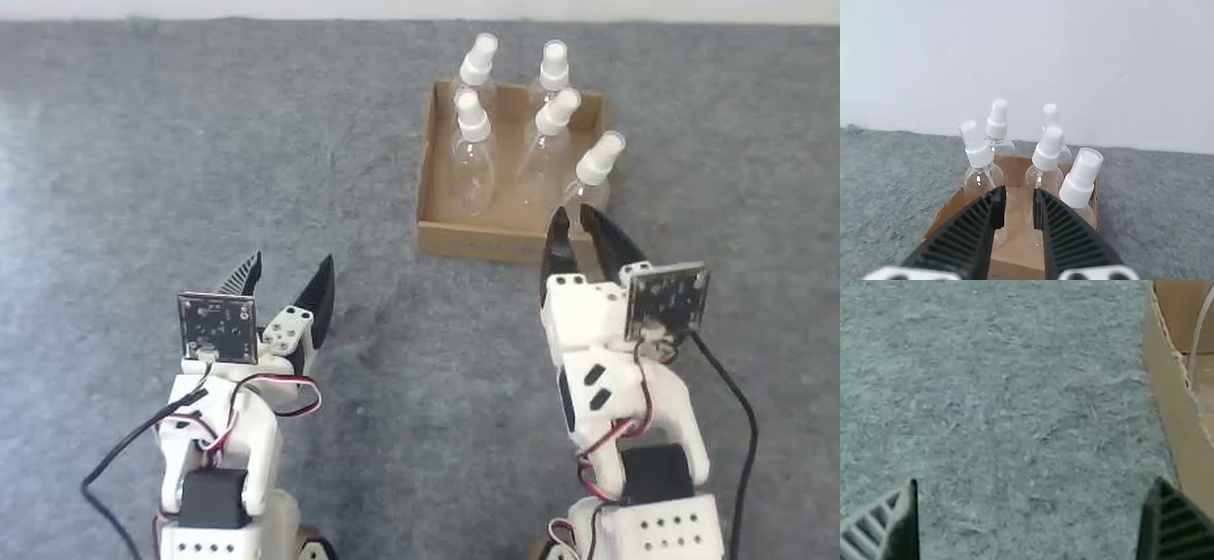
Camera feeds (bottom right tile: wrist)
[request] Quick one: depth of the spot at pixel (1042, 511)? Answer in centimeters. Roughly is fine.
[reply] About 29 cm.
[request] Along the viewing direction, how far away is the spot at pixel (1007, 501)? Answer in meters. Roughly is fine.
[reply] About 0.29 m.
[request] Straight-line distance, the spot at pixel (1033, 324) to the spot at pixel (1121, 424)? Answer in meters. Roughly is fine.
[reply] About 0.11 m.
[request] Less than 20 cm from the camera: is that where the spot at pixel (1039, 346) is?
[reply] No.
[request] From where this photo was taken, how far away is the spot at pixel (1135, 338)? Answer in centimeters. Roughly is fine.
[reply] About 40 cm.
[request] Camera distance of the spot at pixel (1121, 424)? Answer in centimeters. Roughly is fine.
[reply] About 33 cm.
